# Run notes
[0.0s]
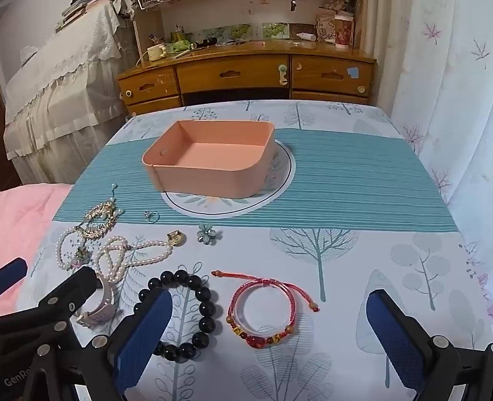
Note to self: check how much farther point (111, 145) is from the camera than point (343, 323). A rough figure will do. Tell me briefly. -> Depth difference is 0.31 m.
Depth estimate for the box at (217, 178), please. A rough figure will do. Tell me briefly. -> 0.28 m, roughly.
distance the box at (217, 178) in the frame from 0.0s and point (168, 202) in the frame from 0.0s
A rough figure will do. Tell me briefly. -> It's about 0.08 m.
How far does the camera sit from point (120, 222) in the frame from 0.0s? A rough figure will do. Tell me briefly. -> About 0.30 m.
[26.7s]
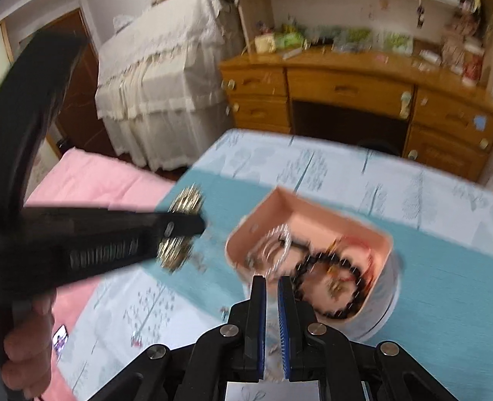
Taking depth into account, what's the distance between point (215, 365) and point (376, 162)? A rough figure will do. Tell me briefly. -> Estimated: 0.45 m.
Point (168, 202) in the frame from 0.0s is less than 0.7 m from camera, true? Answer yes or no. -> yes
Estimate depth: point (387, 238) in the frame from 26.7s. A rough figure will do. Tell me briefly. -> Roughly 0.24 m.
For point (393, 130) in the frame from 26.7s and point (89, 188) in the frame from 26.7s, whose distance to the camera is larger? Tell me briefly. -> Probably point (89, 188) in the frame from 26.7s.
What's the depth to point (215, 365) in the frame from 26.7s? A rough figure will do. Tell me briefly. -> About 0.06 m from the camera.
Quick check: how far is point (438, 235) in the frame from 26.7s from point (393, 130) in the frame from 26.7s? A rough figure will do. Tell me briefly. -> Estimated: 0.63 m.
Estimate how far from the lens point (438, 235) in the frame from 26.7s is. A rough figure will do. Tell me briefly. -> Estimated at 0.26 m.
